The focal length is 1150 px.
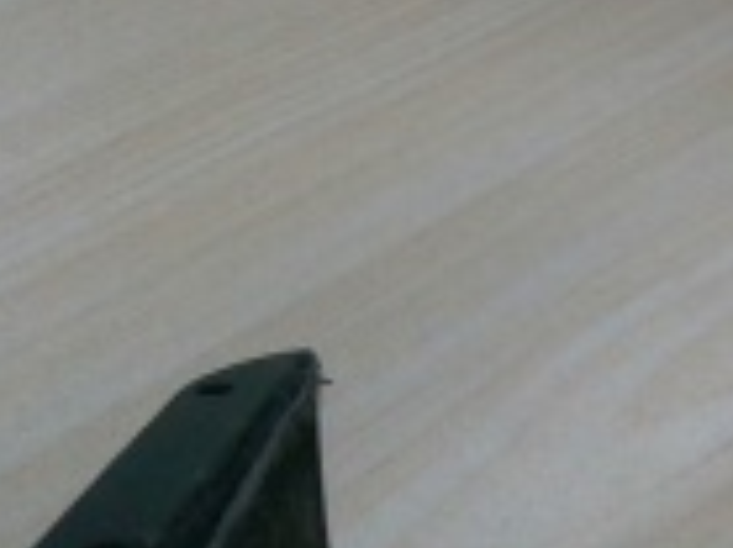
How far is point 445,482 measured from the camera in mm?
146

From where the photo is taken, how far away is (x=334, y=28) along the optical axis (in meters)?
0.20

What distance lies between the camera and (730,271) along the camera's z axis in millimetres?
165

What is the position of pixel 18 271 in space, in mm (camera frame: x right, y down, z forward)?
(-47, 0, 171)

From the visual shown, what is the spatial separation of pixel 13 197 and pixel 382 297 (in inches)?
2.21

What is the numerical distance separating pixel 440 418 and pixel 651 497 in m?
0.03

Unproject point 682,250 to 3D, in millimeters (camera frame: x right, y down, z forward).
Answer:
(48, -4, 168)

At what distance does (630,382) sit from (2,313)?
0.09 m

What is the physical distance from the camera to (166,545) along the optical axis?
0.239ft

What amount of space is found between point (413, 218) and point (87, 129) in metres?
0.05

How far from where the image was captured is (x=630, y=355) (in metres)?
0.16

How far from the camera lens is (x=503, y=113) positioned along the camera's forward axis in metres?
0.19

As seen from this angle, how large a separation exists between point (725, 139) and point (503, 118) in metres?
0.04

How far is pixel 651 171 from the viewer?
0.18 m

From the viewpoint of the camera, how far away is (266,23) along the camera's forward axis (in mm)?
201

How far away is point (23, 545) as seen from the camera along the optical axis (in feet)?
0.47

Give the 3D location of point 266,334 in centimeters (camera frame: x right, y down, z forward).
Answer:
(-1.3, 0.8, 16.2)
